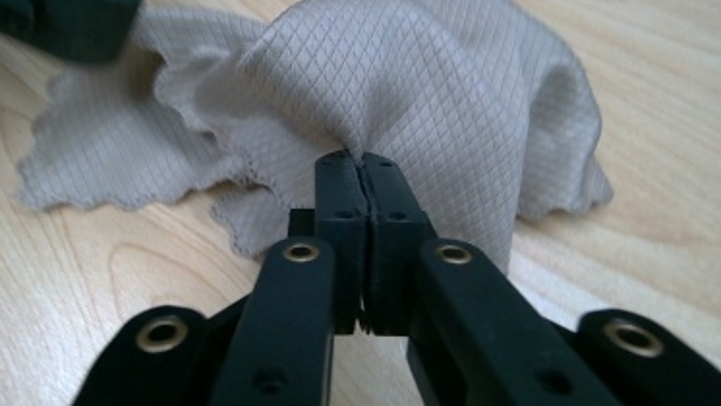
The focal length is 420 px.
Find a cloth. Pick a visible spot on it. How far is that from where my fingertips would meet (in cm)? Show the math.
Where the fingertips would meet: pixel (351, 198), depth ~ 11.2 cm
Cloth: pixel (404, 70), depth ~ 9.4 cm
Ahead = object depth - fingertip depth = 9.4 - 11.2 = -1.8 cm
Right of the fingertips ~ 1.1 cm
Down from the fingertips ~ -3.0 cm
Total distance = sqrt(ahead**2 + right**2 + down**2) = sqrt((-1.8)**2 + 1.1**2 + (-3.0)**2) = 3.7 cm
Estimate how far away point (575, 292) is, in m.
0.12
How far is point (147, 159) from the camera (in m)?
0.14
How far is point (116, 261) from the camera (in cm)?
12.5
